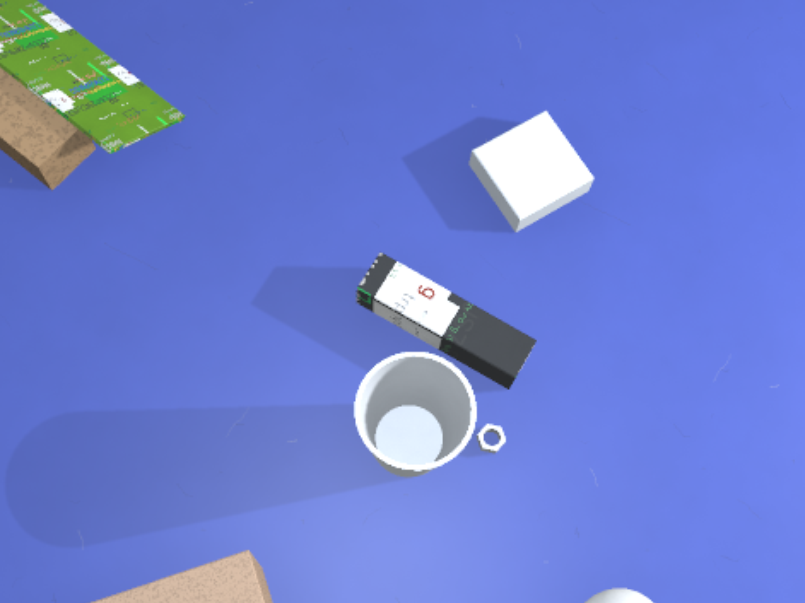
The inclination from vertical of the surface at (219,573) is 90°.
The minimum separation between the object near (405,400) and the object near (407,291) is 1.3 in.
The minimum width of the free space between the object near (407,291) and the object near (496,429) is 1.1 in.
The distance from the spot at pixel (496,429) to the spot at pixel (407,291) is 4.1 in.
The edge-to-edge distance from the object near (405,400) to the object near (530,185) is 5.2 in.
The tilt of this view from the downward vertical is 20°.
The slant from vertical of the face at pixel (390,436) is 90°.
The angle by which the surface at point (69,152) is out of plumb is 1°.
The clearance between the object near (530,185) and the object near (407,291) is 2.8 in.
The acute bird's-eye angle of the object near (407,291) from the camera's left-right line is 30°.
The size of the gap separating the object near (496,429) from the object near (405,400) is 0.7 in.
